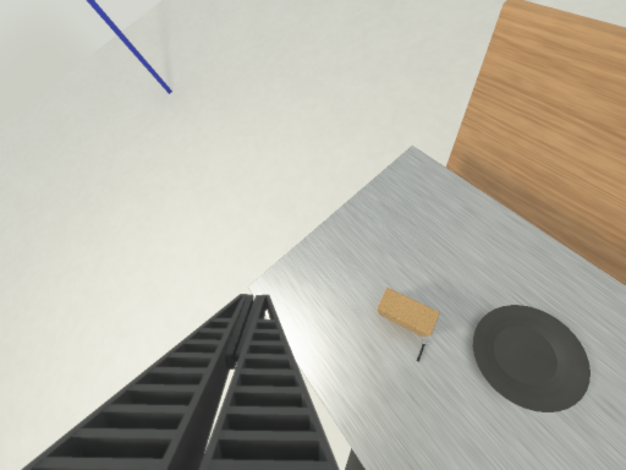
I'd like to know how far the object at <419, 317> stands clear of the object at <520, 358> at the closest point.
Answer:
6.9 centimetres
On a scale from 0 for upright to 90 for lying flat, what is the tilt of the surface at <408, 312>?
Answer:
90 degrees
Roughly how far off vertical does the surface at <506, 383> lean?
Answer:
70 degrees
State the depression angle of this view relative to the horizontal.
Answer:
64 degrees
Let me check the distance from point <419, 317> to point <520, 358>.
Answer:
19.3 centimetres
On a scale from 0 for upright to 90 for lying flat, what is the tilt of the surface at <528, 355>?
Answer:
90 degrees
